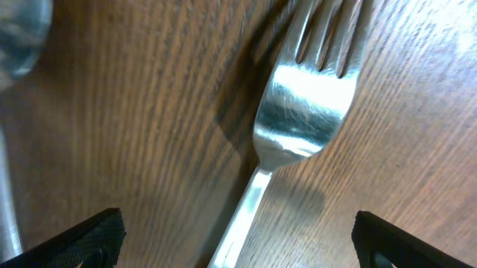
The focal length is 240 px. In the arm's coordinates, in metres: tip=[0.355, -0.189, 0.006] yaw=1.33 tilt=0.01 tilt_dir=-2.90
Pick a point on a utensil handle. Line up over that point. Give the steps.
Utensil handle: at (227, 251)
Going straight down, the gripper lands at: (236, 202)
Offset right in the picture ~ -0.004 m
Offset up in the picture ~ -0.031 m
Picture right, in the arm's axes = (cos(yaw), sin(yaw)) = (cos(1.33), sin(1.33)) = (0.238, 0.971)
Picture up, in the arm's axes = (-sin(yaw), cos(yaw)) = (-0.971, 0.238)
Move = offset right * picture right + offset up * picture up = -0.004 * (0.238, 0.971) + (-0.031) * (-0.971, 0.238) = (0.029, -0.011) m
Target = tip + move = (0.355, -0.189) + (0.029, -0.011) = (0.384, -0.200) m
Length of the move = sqrt(0.029**2 + (-0.011)**2) = 0.031 m
Already lined up (within 0.02 m)? 0.031 >= 0.02, so no
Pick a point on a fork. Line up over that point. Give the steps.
Fork: at (307, 99)
Going straight down, the gripper lands at: (236, 202)
Offset right in the picture ~ 0.022 m
Offset up in the picture ~ 0.051 m
Picture right, in the arm's axes = (cos(yaw), sin(yaw)) = (cos(1.33), sin(1.33)) = (0.238, 0.971)
Picture up, in the arm's axes = (-sin(yaw), cos(yaw)) = (-0.971, 0.238)
Move = offset right * picture right + offset up * picture up = 0.022 * (0.238, 0.971) + 0.051 * (-0.971, 0.238) = (-0.044, 0.034) m
Target = tip + move = (0.355, -0.189) + (-0.044, 0.034) = (0.311, -0.155) m
Length of the move = sqrt((-0.044)**2 + 0.034**2) = 0.056 m
Already lined up (within 0.02 m)? 0.056 >= 0.02, so no
